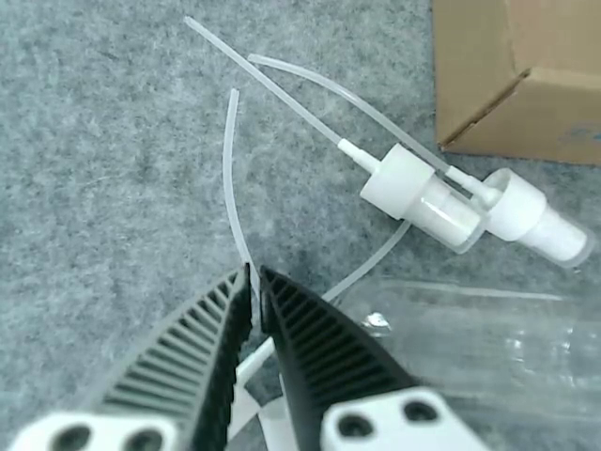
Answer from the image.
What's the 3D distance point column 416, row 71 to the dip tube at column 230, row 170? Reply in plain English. The 3D distance between point column 416, row 71 and the dip tube at column 230, row 170 comes to 3.8in.
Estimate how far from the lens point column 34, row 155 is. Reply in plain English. Relative to the camera, point column 34, row 155 sits at a depth of 6.8in.
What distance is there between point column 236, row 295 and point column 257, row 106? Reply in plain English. The Euclidean distance from point column 236, row 295 to point column 257, row 106 measures 3.8in.
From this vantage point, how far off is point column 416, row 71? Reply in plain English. The distance from the camera to point column 416, row 71 comes out to 7.6in.
